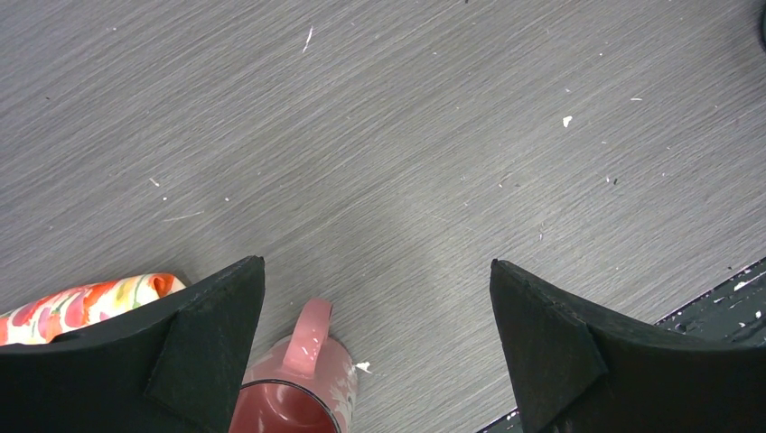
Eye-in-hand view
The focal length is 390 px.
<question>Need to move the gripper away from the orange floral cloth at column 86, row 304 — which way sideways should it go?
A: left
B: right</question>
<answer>B</answer>
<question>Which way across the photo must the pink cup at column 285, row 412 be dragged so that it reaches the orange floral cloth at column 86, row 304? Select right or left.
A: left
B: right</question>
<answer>A</answer>
